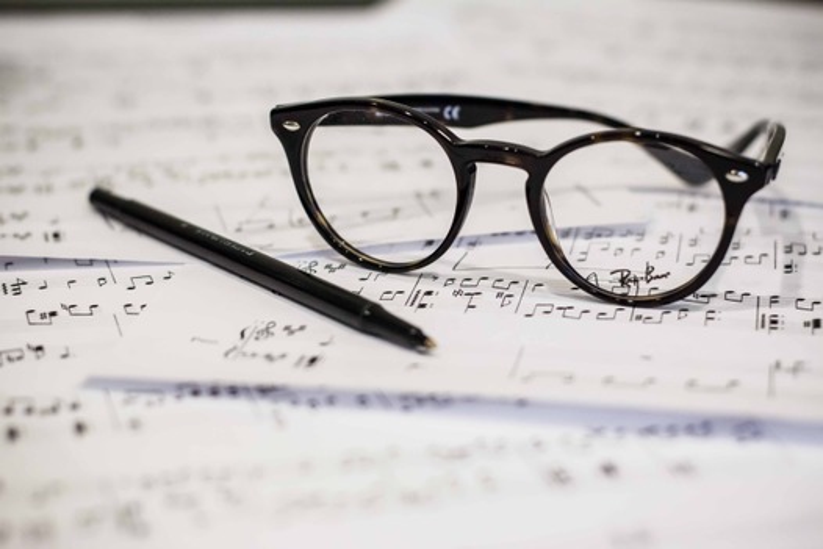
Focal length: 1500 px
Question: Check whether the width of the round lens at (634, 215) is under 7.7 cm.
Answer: yes

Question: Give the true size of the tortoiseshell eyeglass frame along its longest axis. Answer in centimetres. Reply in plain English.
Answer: My estimate is 13.2 cm.

